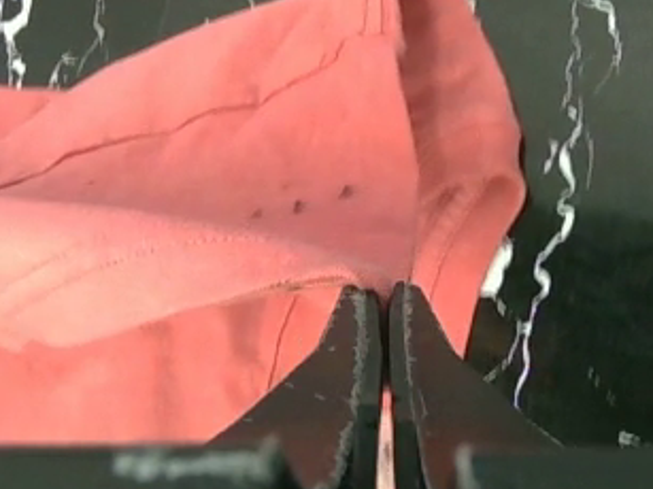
Q1. Compare the depth of the spot at pixel (505,43) and the spot at pixel (392,339); which is closer to the camera?
A1. The spot at pixel (392,339)

Q2. Check which of the spot at pixel (434,52) and the spot at pixel (358,107) is farther from the camera.
A2. The spot at pixel (434,52)

Q3. distance from camera to the spot at pixel (232,360)?
A3. 11.9 in

Q4. For this image, determine the depth of the spot at pixel (513,215).
A4. 11.0 in

Q5. How far back from the lens is the spot at pixel (643,341)?
A5. 10.4 in

Q6. Between the spot at pixel (392,339) and the spot at pixel (434,52), how far is it?
A6. 7.4 in

